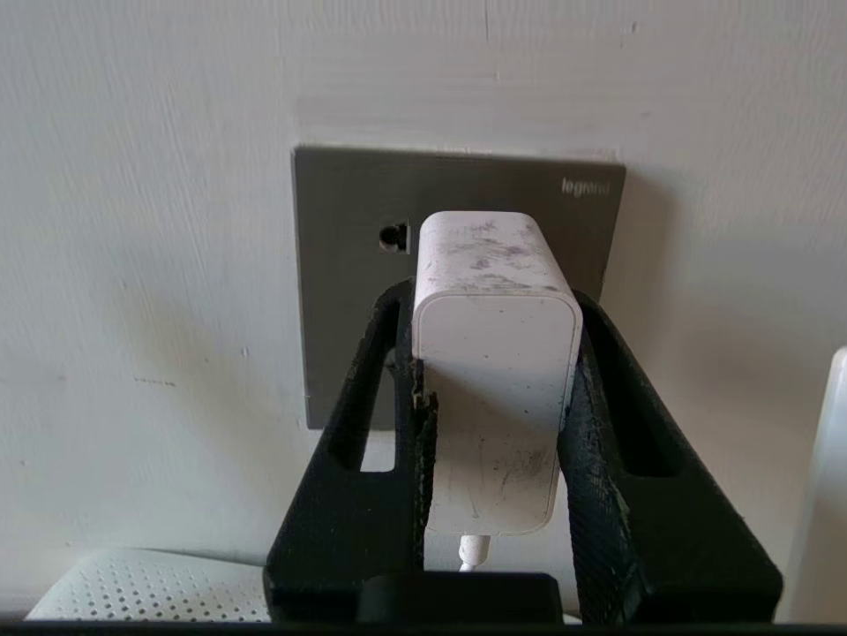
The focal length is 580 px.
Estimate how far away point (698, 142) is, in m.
0.162
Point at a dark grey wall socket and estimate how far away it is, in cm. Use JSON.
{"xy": [371, 193], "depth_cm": 15.9}
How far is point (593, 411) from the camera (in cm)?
9.1
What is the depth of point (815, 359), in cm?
19.2
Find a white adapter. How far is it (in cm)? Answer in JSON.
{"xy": [496, 310], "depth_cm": 9.9}
